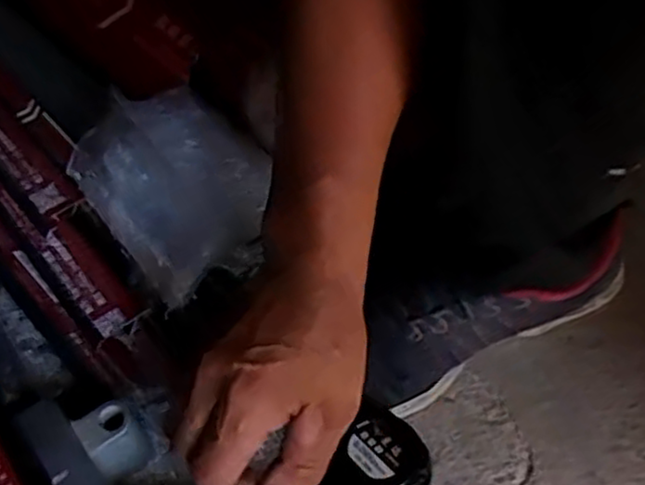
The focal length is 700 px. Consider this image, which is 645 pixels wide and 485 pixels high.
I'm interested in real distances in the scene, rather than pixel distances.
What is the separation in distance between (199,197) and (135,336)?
120 mm

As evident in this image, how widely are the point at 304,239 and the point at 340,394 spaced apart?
0.270 ft

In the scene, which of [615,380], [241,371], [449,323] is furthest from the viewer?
[615,380]

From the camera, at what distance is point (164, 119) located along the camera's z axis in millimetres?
527

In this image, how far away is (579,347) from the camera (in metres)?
0.574

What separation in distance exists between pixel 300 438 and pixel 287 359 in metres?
0.046

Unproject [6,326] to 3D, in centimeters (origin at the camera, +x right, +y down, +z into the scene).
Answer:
(-25.1, 6.7, 53.2)

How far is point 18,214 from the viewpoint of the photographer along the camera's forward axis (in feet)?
1.871

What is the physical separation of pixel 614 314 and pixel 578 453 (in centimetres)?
12.2

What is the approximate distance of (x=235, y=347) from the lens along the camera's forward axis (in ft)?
1.164

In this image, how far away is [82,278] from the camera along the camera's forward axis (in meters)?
0.526

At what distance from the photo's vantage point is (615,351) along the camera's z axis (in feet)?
1.879

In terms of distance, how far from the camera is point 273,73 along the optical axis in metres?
0.517

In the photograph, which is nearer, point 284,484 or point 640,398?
point 284,484

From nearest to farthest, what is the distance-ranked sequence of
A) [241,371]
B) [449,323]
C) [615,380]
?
[241,371]
[449,323]
[615,380]

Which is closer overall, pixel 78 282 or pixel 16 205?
pixel 78 282

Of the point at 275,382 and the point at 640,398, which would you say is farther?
the point at 640,398

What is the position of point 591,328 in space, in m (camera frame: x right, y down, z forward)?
(0.207, 0.067, 0.580)

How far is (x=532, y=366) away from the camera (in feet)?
1.845

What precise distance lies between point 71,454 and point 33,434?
0.088ft

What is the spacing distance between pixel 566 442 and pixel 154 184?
34.7cm

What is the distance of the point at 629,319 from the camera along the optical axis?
0.587 metres

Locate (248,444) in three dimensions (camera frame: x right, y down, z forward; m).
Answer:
(-0.037, 0.099, 0.345)
